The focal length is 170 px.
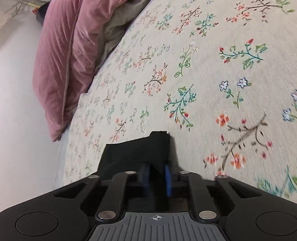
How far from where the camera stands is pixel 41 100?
0.740 meters

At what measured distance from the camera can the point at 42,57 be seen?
61.5 centimetres

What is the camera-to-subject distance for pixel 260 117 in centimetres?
9.1

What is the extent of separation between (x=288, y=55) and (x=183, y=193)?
0.110 m

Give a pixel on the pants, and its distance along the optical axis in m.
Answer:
[139, 151], 0.157 m

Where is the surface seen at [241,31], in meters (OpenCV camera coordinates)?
(0.080, -0.079, 0.119)

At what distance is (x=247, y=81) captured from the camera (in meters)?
0.106

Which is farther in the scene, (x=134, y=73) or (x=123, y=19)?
(x=123, y=19)

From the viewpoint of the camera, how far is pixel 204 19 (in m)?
0.173

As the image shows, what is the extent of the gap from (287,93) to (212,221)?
84 millimetres

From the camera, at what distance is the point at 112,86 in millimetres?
384

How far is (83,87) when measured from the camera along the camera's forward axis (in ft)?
2.249

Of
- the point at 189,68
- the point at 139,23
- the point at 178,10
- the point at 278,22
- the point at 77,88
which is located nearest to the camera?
the point at 278,22

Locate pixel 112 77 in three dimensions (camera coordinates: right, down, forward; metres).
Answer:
(-0.089, -0.106, 0.412)

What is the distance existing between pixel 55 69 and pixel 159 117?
63.8cm

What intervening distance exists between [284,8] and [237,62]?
0.065 meters

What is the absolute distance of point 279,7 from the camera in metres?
0.083

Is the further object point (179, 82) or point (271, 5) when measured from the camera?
point (179, 82)
